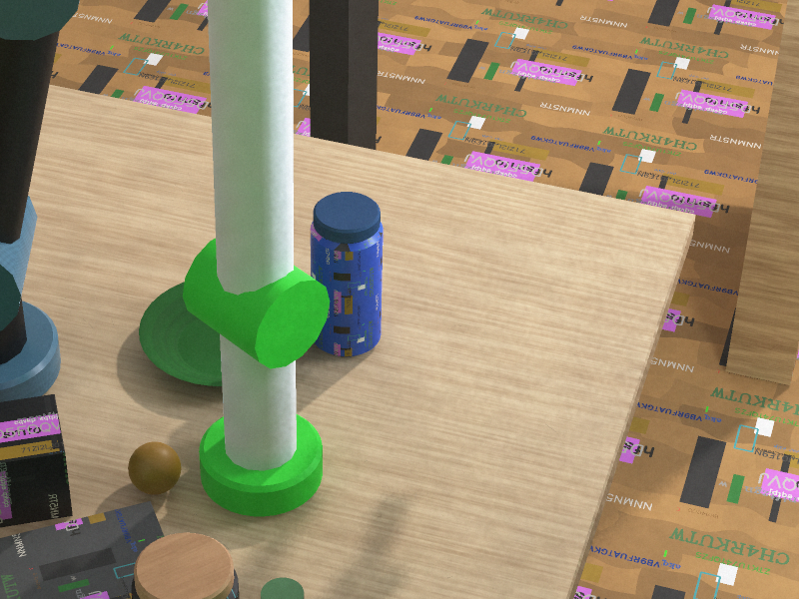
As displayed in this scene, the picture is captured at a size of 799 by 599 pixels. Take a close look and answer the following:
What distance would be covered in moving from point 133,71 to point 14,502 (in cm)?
203.5

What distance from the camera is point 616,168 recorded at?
3366mm

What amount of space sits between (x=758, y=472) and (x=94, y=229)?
123.9cm

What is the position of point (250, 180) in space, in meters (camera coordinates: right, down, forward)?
(-0.106, -0.085, 1.442)

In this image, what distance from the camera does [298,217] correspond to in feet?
6.364

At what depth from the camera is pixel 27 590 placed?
1550 millimetres

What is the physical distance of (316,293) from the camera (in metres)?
1.530

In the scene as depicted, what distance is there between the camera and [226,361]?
1.568 meters

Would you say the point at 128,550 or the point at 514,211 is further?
the point at 514,211

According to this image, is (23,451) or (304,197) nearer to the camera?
(23,451)

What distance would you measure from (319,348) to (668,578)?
40.32 inches

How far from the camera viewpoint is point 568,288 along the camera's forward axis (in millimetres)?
1867

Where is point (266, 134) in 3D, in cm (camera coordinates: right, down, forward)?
(-9.3, -11.6, 142.0)

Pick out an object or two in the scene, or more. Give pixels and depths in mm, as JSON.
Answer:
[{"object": "ball", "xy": [154, 468], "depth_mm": 1625}]

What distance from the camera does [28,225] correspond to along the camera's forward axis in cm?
169.2

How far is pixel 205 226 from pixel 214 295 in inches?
16.13

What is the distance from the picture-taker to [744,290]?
2875 mm
